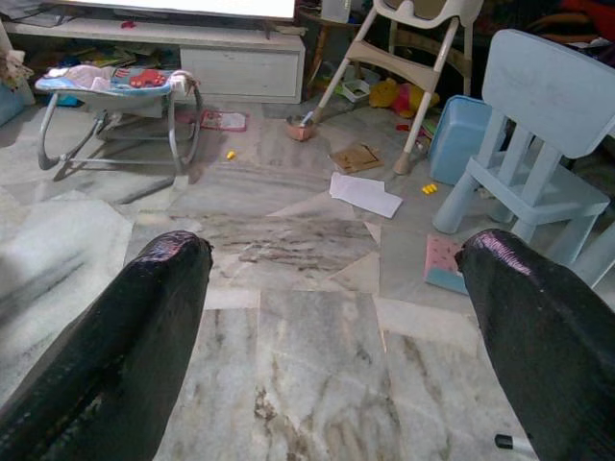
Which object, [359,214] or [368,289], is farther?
[359,214]

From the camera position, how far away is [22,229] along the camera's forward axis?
3.723 ft

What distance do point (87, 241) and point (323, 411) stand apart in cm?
80.3

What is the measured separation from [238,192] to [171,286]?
1305 millimetres

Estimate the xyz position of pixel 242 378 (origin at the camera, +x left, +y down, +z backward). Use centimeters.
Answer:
(14.2, 33.5, -86.2)

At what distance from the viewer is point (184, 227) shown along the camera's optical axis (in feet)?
3.959

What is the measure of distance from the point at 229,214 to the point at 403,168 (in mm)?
707

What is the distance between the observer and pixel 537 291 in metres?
0.073

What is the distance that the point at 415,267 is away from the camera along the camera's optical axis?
1.168 meters

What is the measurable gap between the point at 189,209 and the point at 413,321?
76.0 cm

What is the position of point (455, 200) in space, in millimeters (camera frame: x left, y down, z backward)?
(-465, -82, -1227)

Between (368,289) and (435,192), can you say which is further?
(435,192)

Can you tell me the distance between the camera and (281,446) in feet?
2.527

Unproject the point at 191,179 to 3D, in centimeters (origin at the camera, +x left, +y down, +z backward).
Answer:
(40.9, -16.8, -139.1)

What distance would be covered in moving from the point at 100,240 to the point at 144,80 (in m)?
0.755

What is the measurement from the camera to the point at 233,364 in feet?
2.902

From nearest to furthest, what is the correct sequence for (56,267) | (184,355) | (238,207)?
(184,355)
(56,267)
(238,207)

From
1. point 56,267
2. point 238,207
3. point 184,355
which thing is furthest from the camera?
point 238,207

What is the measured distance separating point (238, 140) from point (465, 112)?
2.872 feet

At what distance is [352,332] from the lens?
97.6 cm

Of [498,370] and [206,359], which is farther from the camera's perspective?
[206,359]

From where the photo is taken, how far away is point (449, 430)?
0.823 metres

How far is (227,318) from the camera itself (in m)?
0.973
